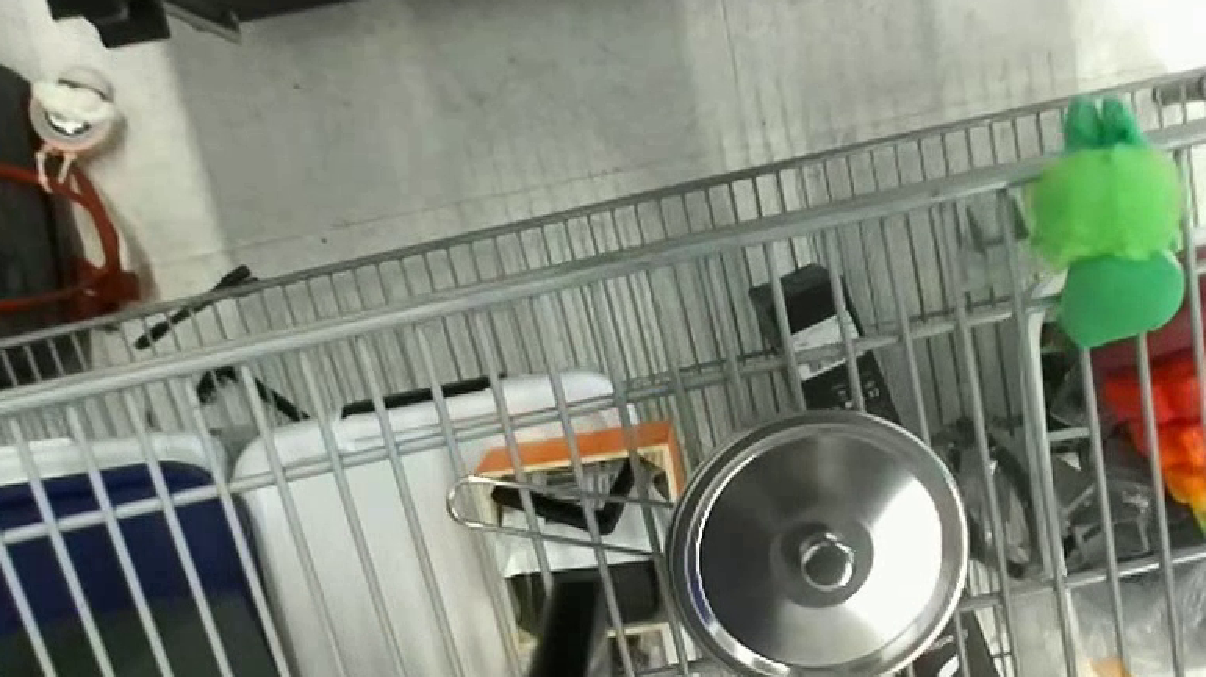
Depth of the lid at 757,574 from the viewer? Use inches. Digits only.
15.2
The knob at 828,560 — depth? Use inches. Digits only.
15.1
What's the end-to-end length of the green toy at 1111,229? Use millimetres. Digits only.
76
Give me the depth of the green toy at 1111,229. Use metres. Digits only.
0.352
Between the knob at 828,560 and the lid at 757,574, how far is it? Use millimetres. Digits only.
24
